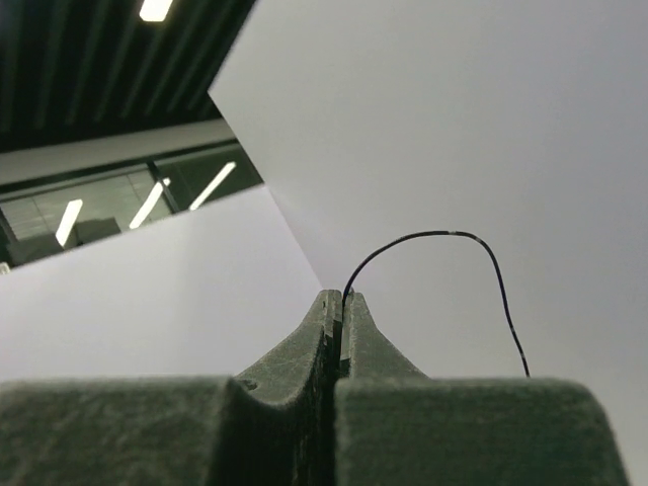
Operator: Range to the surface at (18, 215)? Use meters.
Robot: The surface at (18, 215) lies at roughly 2.893 meters from the camera.
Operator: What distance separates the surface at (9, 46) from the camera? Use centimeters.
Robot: In this image, the depth of the surface at (9, 46) is roughly 239.0 centimeters.
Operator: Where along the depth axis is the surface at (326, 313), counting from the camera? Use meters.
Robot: Along the camera's viewing axis, the surface at (326, 313) is 0.118 meters out.
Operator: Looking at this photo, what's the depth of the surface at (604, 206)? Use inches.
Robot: The camera sees the surface at (604, 206) at a depth of 22.2 inches.
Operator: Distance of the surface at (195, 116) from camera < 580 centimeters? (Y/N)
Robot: Y
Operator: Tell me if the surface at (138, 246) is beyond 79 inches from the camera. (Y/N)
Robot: N
